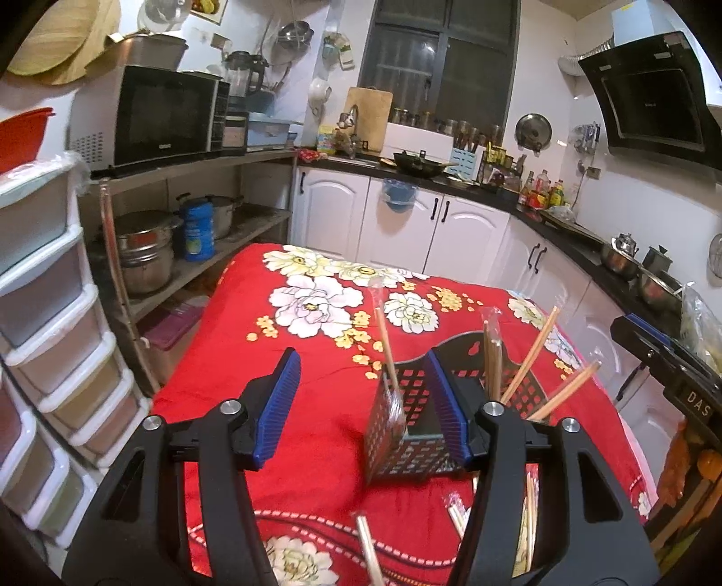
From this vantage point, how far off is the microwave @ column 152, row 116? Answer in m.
0.45

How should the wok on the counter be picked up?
By its handle, keeping it level.

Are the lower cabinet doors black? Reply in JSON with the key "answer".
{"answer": "no"}

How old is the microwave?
Can't tell from a photo.

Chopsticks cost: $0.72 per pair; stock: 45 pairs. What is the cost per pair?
$0.72 per pair

